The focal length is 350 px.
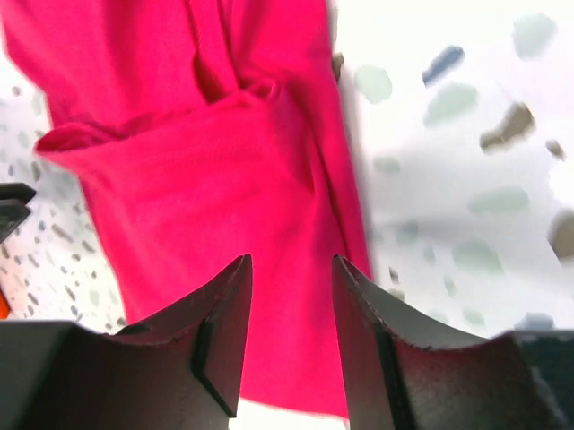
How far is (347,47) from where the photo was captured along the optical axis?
0.143 meters

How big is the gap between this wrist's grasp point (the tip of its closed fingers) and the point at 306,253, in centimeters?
3.2

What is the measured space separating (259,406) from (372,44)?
267mm

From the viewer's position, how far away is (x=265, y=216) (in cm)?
18.1

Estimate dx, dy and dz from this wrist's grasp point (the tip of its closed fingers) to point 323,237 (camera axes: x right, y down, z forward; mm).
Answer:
(16, -9, 25)

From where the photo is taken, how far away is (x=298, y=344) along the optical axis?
8.25 inches

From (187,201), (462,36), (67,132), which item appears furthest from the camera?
(67,132)

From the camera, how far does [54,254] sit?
0.356 metres

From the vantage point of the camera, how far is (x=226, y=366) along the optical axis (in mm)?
90

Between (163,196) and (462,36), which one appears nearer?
(462,36)

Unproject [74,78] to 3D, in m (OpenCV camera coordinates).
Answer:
(-0.126, -0.082, 0.200)

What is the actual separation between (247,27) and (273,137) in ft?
0.156

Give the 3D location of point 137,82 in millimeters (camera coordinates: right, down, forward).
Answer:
(-81, -71, 181)

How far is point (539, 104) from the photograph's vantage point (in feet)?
0.395

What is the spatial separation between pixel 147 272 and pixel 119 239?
0.108ft

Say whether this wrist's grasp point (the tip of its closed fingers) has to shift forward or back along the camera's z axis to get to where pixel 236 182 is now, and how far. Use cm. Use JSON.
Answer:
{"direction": "forward", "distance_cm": 2.8}

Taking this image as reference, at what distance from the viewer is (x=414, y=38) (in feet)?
0.428

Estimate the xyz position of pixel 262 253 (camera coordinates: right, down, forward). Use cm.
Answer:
(-1.7, 1.8, 19.2)

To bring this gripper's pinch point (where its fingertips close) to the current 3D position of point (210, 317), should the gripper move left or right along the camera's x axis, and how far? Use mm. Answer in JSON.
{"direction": "left", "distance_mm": 18}

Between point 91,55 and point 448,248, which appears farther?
point 91,55

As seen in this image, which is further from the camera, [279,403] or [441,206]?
[279,403]

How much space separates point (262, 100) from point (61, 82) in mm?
152

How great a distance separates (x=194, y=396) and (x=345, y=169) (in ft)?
0.390

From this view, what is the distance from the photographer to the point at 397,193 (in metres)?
0.157

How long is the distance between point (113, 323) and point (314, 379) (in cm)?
23.6

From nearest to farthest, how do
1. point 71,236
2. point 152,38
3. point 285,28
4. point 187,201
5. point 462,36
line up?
point 462,36 < point 285,28 < point 152,38 < point 187,201 < point 71,236

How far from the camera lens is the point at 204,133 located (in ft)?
0.533
